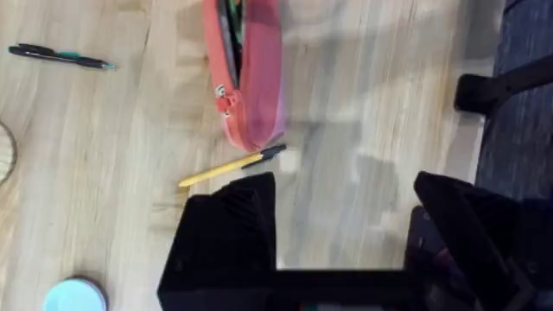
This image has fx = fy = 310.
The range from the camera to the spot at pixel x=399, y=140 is 16 inches.
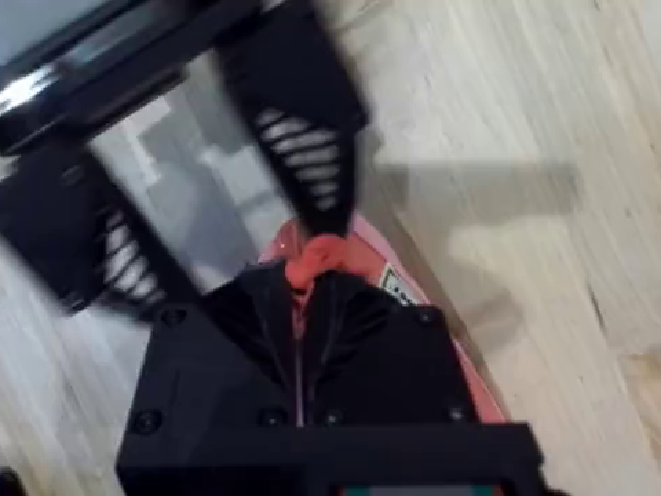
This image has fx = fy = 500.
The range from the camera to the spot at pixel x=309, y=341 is 7 inches.
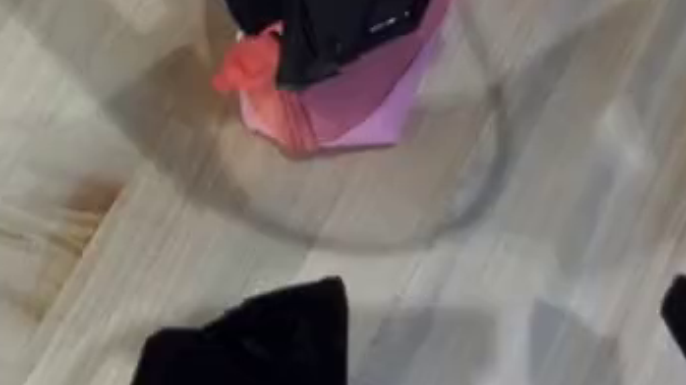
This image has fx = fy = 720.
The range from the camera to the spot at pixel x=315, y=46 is 9 inches.
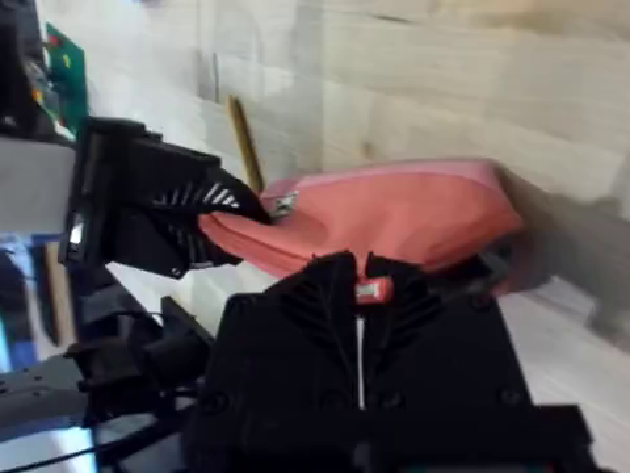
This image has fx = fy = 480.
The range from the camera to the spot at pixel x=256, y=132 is 17 inches.
